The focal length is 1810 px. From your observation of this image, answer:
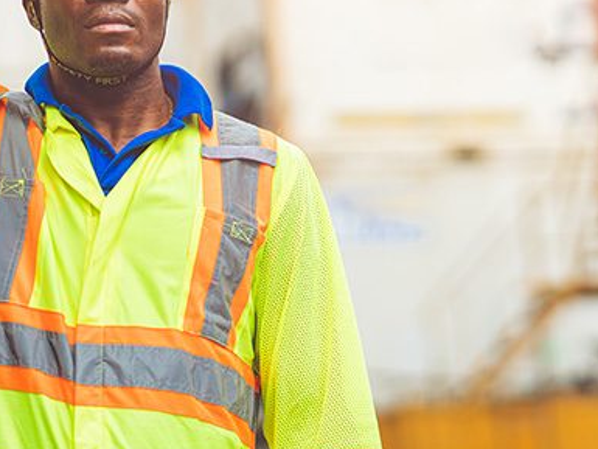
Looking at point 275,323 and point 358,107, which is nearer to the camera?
point 275,323

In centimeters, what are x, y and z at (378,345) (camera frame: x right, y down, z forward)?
(81, 123, 1844)

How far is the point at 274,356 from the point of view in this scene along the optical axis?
260cm

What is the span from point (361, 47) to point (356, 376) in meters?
16.7

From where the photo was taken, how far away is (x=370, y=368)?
711 inches

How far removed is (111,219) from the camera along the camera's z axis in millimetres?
2486

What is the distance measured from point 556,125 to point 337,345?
56.2 feet

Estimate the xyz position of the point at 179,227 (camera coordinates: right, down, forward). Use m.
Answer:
(-0.17, 0.00, 2.53)

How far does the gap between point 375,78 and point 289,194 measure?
16.6m

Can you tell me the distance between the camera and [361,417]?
2620 millimetres

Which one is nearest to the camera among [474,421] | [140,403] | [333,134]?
[140,403]

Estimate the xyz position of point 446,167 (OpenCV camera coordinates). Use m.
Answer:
(1.56, -0.61, 19.14)

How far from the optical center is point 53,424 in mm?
2397

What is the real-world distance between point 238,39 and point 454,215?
2.95 metres

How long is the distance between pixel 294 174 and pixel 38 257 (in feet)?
1.34

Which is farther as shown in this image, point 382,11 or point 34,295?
point 382,11

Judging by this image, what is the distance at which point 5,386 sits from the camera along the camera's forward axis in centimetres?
244

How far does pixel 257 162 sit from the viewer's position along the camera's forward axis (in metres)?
2.65

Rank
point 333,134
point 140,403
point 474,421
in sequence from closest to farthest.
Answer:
point 140,403, point 474,421, point 333,134

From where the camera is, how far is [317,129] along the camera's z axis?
1870 cm

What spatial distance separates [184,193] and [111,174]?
0.11 m

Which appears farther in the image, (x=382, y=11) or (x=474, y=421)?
(x=382, y=11)

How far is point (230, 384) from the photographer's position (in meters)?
2.52
